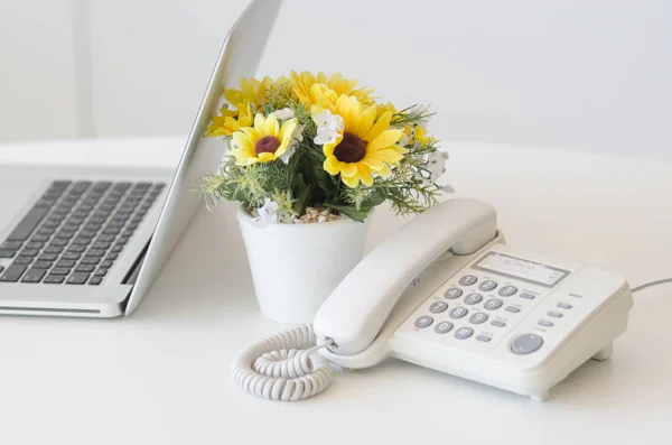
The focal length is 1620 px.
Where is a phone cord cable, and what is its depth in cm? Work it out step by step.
Position in the image: (283, 365)
Opposite edges: (233, 372), (327, 361)
Apparent span = sqrt((327 - 233)^2 + (372 - 361)^2) = 95 px
True span: about 7.2 cm
Depth = focal length * true span / apparent span = 1620 * 7.2 / 95 = 122.8 cm
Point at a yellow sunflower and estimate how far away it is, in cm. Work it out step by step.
Position in the image: (362, 144)
Opposite edges: (351, 96), (371, 184)
Apparent span = sqrt((371 - 351)^2 + (184 - 96)^2) = 90 px
True span: about 7.0 cm
Depth = focal length * true span / apparent span = 1620 * 7.0 / 90 = 126.0 cm
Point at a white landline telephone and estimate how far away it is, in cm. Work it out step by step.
Position in the image: (448, 313)
Opposite edges: (233, 363), (630, 289)
Apparent span = sqrt((630 - 233)^2 + (363 - 289)^2) = 404 px
True span: about 30.7 cm
Depth = focal length * true span / apparent span = 1620 * 30.7 / 404 = 123.1 cm
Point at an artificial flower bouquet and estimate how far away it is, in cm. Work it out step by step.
Position in the image: (322, 151)
Opposite edges: (207, 136), (445, 160)
Apparent span = sqrt((445 - 207)^2 + (160 - 136)^2) = 239 px
True span: about 19.1 cm
Depth = focal length * true span / apparent span = 1620 * 19.1 / 239 = 129.5 cm
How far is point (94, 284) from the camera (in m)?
1.38
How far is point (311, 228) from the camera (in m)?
1.29
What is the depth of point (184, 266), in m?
1.49
